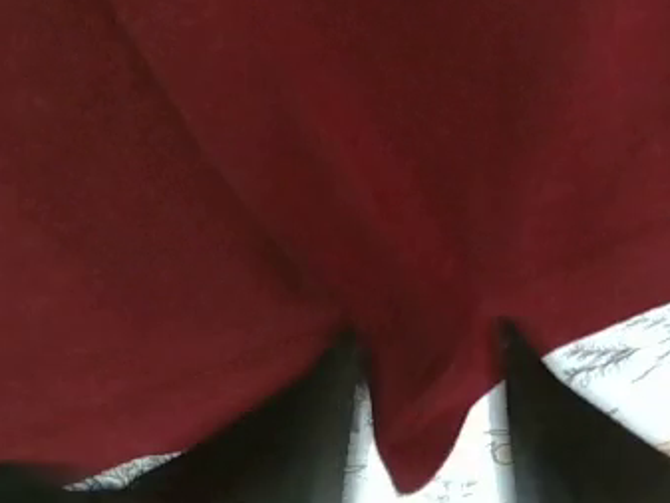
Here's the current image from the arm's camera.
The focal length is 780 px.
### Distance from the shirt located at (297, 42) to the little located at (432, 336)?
Around 70 millimetres.

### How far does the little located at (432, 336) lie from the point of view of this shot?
Around 168 millimetres.

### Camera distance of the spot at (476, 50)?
Around 135 millimetres.

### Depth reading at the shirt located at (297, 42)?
Around 132 millimetres.

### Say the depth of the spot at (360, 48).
Around 135 millimetres.

